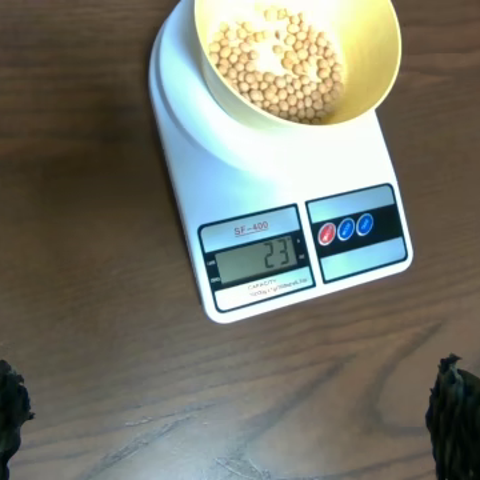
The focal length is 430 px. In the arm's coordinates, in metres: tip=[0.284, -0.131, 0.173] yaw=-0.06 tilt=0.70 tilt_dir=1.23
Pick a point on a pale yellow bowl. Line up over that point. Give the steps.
Pale yellow bowl: pixel (356, 22)
Going straight down, the gripper lands at: (161, 355)
Gap right in the picture ≈ 0.105 m
Gap up in the picture ≈ 0.203 m
Picture right, in the arm's axes = (cos(yaw), sin(yaw)) = (cos(-0.06), sin(-0.06)) = (0.998, -0.060)
Picture up, in the arm's axes = (-sin(yaw), cos(yaw)) = (0.060, 0.998)
Move = gap right × picture right + gap up × picture up = 0.105 × (0.998, -0.060) + 0.203 × (0.060, 0.998) = (0.117, 0.196) m
Goal = tip + move = (0.284, -0.131) + (0.117, 0.196) = (0.401, 0.065) m
Length of the move = √(0.117² + 0.196²) = 0.228 m
Lined up already (within 0.02 m)? 0.228 ≥ 0.02, so no
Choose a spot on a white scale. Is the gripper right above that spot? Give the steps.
White scale: pixel (291, 204)
Going straight down, the gripper lands at: (161, 355)
Gap right in the picture ≈ 0.076 m
Gap up in the picture ≈ 0.095 m
Picture right, in the arm's axes = (cos(yaw), sin(yaw)) = (cos(-0.06), sin(-0.06)) = (0.998, -0.060)
Picture up, in the arm's axes = (-sin(yaw), cos(yaw)) = (0.060, 0.998)
Move = gap right × picture right + gap up × picture up = 0.076 × (0.998, -0.060) + 0.095 × (0.060, 0.998) = (0.082, 0.090) m
Goal = tip + move = (0.284, -0.131) + (0.082, 0.090) = (0.366, -0.041) m
Length of the move = √(0.082² + 0.090²) = 0.122 m
Lined up (within 0.02 m)? 0.122 ≥ 0.02, so no
